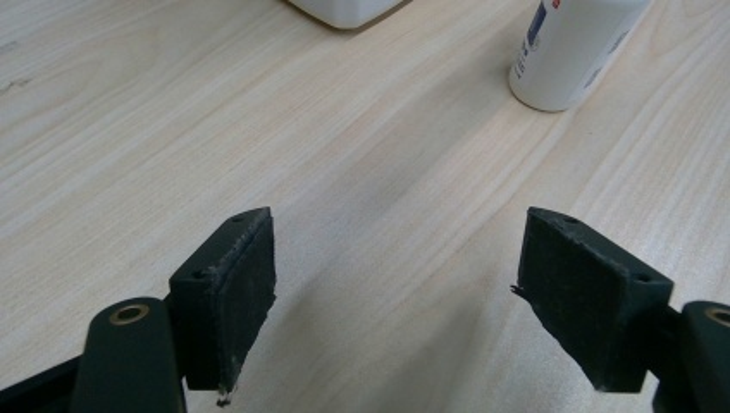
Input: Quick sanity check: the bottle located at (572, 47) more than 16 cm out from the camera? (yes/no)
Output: no
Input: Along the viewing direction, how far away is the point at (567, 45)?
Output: about 12.8 cm
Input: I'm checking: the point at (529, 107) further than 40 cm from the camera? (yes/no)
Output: no
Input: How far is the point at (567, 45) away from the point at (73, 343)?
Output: about 18.6 cm
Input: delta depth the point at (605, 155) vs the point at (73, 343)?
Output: about 3.4 cm
